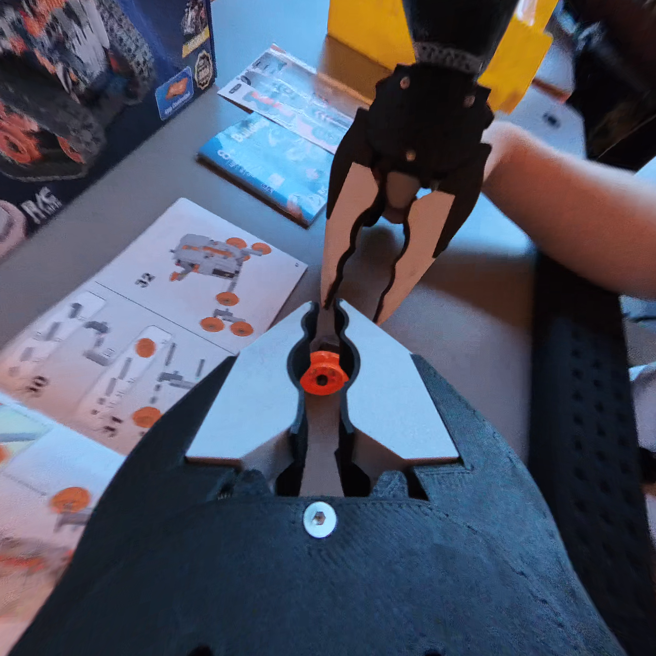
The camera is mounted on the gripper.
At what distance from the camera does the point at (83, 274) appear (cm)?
That's 19.7 centimeters.
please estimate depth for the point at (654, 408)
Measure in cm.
It's about 25.5 centimeters away.
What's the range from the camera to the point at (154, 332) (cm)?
Approximately 19.1 centimeters.
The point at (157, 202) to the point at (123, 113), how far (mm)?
About 68 millimeters.
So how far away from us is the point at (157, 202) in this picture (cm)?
The camera is 23.3 centimeters from the point at (157, 202).
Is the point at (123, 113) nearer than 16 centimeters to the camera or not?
No.
